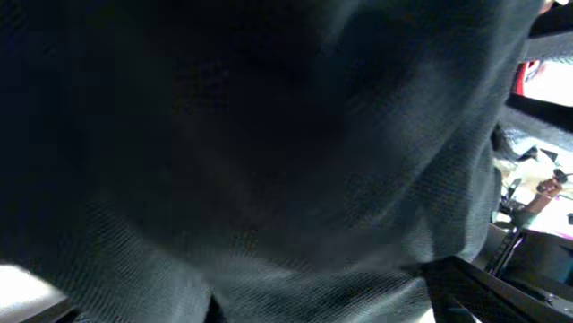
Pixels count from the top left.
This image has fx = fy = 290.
- Find the gripper displacement, left-right and up-down in the camera view, that aligns it with the black shirt at (269,161). Answer in millimetres. Digits only. Positive means right and down.
= -3, -43
